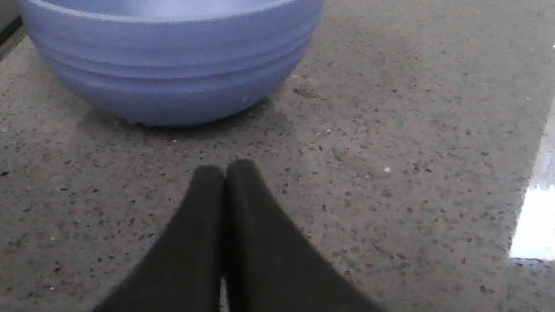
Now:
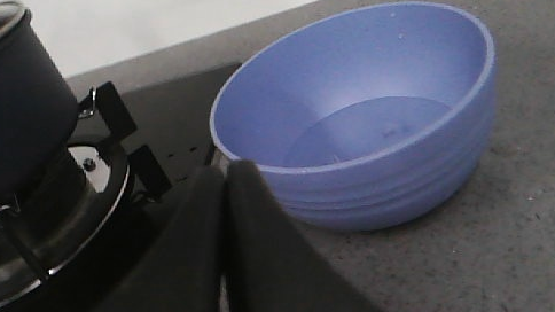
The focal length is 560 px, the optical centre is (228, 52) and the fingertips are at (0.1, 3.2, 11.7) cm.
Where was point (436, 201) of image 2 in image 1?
[232, 106]
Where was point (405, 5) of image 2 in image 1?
out of view
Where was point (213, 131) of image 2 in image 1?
out of view
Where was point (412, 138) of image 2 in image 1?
[227, 12]
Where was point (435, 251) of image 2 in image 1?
[213, 160]
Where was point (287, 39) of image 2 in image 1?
out of view
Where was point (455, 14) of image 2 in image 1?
out of view
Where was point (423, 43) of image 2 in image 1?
out of view
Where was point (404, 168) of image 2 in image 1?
[207, 44]
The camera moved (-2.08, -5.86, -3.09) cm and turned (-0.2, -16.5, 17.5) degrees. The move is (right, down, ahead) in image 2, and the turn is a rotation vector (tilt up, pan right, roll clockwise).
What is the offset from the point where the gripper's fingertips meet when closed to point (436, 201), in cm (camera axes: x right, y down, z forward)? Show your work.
Same point in image 1: (232, 106)
Lens distortion: small
With the camera's turn undone = (232, 106) rotated by (0.2, 16.5, -17.5) degrees = (413, 77)
Disparity in y = 77 - 201 = -124 px
Pixels from centre = 77 - 52 = 25 px
Depth = (focal length * move down - pixels from centre * move ahead) / disparity = (560 * (-5.86) - 25 * (-3.09)) / (-124) = (-3281.6 - (-77.25)) / (-124) = -3204.35 / (-124) = 25.8 cm
Right of the camera = (x - centre x) * depth / focal length = (436 - 228) * 25.8 / 560 = 9.6 cm
Down from the camera = (y - centre y) * depth / focal length = (201 - 52) * 25.8 / 560 = 6.9 cm
Offset = (right, down, depth) - fingertips = (9.6, 6.9, 25.8) - (0.1, 3.2, 11.7) = (9.5, 3.7, 14.1) cm
If I closed now, would that point be between the fingertips? no
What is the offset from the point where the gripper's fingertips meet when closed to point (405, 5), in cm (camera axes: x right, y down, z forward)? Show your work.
Same point in image 1: out of view, so can't triangulate
Depth by eye: about 33.5 cm
Right of the camera = (x - centre x) * depth / focal length = (405 - 228) * 33.5 / 560 = 10.6 cm
Down from the camera = (y - centre y) * depth / focal length = (5 - 52) * 33.5 / 560 = -2.8 cm
Offset = (right, down, depth) - fingertips = (10.6, -2.8, 33.5) - (0.1, 3.2, 11.7) = (10.5, -6.0, 21.8) cm
If I closed now, would that point be between the fingertips? no
